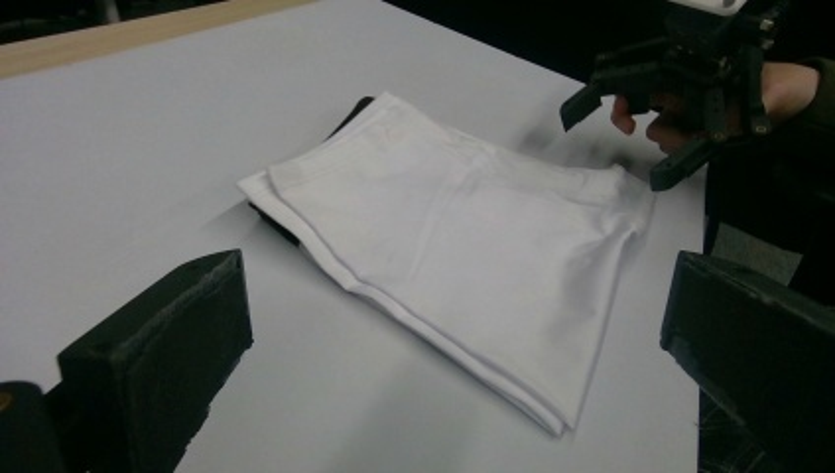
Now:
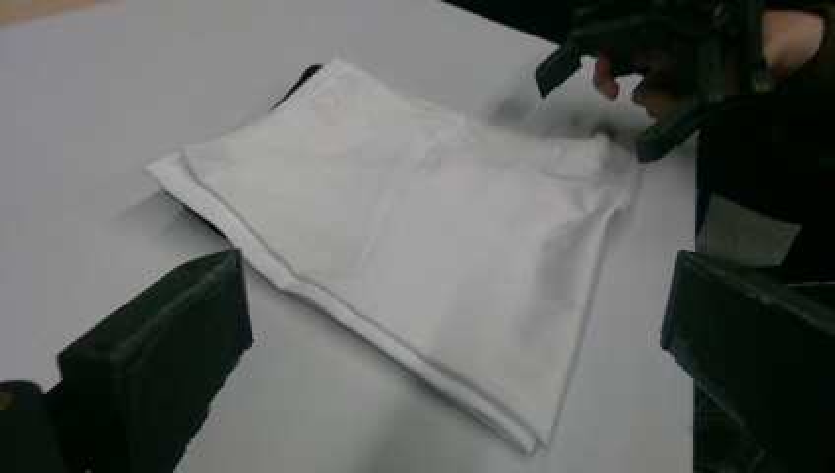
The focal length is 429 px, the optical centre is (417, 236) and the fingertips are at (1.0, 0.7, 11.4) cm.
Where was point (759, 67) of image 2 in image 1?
[758, 113]
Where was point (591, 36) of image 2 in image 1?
[611, 79]
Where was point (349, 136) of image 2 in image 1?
[398, 162]
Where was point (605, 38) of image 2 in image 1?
[623, 81]
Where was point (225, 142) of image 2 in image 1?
[297, 164]
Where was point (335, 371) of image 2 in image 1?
[393, 360]
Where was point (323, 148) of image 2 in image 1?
[377, 171]
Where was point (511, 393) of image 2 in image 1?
[542, 384]
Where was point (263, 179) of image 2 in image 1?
[328, 196]
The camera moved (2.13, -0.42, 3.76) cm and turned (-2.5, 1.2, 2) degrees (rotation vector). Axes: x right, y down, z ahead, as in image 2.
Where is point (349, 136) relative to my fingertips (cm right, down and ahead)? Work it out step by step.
Same point in image 1: (398, 162)
Lens distortion: small
Without the rotation = (398, 162) rotated by (2.5, -1.2, -2) degrees = (386, 143)
Disparity in x = 386 − 349 = 37 px
Pixels from centre = 386 − 417 = -31 px
Depth = (focal length × move right − pixels from centre × move ahead) ÷ disparity = (429 × 2.13 − (-31) × 3.76) ÷ 37 = (913.77 − (-116.56)) ÷ 37 = 1030.33 ÷ 37 = 27.8 cm
Right of the camera = (x − centre x) × depth ÷ focal length = (349 − 417) × 27.8 ÷ 429 = -4.4 cm
Down from the camera = (y − centre y) × depth ÷ focal length = (136 − 236) × 27.8 ÷ 429 = -6.5 cm
From the fingertips = (right, down, depth) − fingertips = (-4.4, -6.5, 27.8) − (1.0, 0.7, 11.4) = (-5.4, -7.2, 16.4) cm
Between the fingers? no
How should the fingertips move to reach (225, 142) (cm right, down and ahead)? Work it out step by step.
Same point in image 1: (297, 164)
Lens distortion: small
Without the rotation = (297, 164) rotated by (2.5, -1.2, -2) degrees = (283, 149)
Disparity in x = 283 − 225 = 58 px
Pixels from centre = 283 − 417 = -134 px
Depth = (focal length × move right − pixels from centre × move ahead) ÷ disparity = (429 × 2.13 − (-134) × 3.76) ÷ 58 = (913.77 − (-503.84)) ÷ 58 = 1417.61 ÷ 58 = 24.4 cm
Right of the camera = (x − centre x) × depth ÷ focal length = (225 − 417) × 24.4 ÷ 429 = -10.9 cm
Down from the camera = (y − centre y) × depth ÷ focal length = (142 − 236) × 24.4 ÷ 429 = -5.3 cm
From the fingertips = (right, down, depth) − fingertips = (-10.9, -5.3, 24.4) − (1.0, 0.7, 11.4) = (-11.9, -6.0, 13.0) cm
Between the fingers? no
